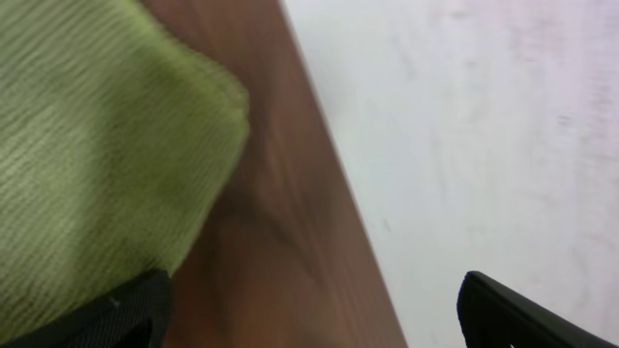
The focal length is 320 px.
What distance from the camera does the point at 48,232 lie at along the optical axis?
0.313 ft

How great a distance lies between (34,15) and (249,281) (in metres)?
0.133

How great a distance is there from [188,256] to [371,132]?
0.510 feet

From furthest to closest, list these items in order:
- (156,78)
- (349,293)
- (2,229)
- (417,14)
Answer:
1. (349,293)
2. (417,14)
3. (156,78)
4. (2,229)

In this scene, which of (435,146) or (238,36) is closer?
(238,36)

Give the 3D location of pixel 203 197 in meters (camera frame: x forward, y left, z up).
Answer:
(0.139, 0.048, -0.010)

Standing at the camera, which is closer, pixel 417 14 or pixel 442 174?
pixel 417 14

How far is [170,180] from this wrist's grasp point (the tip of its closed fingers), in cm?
7.2

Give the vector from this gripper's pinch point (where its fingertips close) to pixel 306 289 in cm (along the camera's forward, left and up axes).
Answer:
(10.5, 0.3, -3.9)

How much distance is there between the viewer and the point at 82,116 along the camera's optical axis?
0.336ft

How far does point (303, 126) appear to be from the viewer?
19.7 cm

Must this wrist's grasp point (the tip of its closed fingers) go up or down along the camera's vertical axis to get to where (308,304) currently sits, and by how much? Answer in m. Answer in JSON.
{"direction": "down", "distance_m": 0.049}

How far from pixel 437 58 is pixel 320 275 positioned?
0.514 feet

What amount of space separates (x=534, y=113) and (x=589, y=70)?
0.032 m

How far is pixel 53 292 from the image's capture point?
3.80 inches

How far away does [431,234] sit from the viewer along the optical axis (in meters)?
0.269

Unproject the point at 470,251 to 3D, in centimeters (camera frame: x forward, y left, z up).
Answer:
(26.4, -13.4, -6.5)

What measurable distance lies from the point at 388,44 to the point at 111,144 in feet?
0.531

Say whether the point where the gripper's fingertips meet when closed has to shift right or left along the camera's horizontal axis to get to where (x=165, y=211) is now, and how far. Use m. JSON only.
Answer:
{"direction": "left", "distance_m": 0.057}

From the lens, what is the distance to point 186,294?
5.22 inches

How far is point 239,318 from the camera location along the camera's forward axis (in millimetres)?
156

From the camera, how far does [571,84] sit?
6.74 inches

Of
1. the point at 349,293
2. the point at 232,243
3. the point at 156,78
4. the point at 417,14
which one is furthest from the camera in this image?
the point at 349,293

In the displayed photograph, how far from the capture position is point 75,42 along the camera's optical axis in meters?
0.101

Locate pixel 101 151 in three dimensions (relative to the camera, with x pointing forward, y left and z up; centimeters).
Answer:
(10.7, 7.2, 0.8)

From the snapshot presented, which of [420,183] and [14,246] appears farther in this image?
[420,183]
